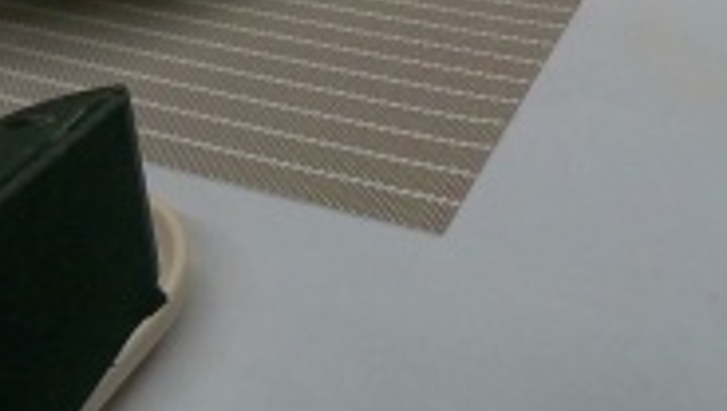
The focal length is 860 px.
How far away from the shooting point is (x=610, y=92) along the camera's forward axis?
0.268 metres

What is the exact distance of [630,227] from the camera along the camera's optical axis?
0.220 m

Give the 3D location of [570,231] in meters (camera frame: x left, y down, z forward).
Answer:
(-0.055, 0.007, 0.222)

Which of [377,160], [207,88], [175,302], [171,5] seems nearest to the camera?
[175,302]

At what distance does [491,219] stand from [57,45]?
0.180 meters

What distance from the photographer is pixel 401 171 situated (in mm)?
249

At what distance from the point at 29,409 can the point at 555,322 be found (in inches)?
5.57

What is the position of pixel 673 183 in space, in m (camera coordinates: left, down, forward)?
(-0.087, -0.006, 0.232)

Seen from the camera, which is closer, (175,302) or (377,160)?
(175,302)

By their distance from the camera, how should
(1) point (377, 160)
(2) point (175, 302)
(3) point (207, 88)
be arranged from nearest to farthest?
(2) point (175, 302) < (1) point (377, 160) < (3) point (207, 88)

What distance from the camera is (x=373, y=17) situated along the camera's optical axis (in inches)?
12.60

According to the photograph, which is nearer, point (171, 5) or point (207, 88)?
point (207, 88)

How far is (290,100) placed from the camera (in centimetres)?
28.2

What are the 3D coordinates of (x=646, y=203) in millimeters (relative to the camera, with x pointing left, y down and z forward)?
(-77, 0, 227)

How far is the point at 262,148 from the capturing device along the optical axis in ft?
0.866

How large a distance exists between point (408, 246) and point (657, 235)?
0.065 meters

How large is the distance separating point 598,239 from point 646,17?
0.123 m

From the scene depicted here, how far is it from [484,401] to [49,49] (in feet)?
0.699

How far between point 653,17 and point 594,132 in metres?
0.077

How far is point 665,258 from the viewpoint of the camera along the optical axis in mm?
211

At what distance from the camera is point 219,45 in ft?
1.030

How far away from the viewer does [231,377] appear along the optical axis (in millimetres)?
202
